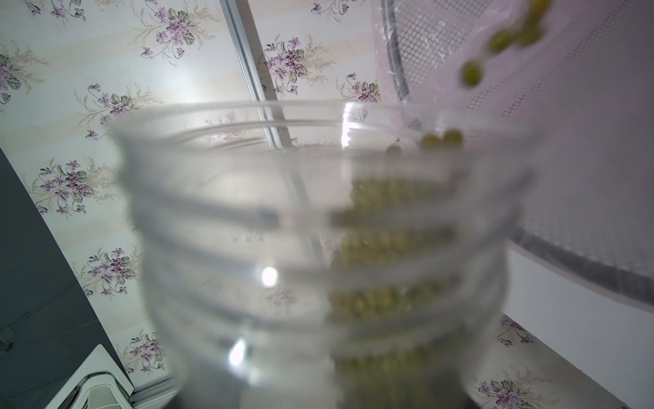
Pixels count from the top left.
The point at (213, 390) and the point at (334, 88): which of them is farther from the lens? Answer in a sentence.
The point at (334, 88) lies farther out.
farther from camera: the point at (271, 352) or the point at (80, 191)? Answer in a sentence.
The point at (80, 191), it's more distant.
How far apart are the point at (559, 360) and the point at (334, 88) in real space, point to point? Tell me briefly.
Just about 71.4 cm.
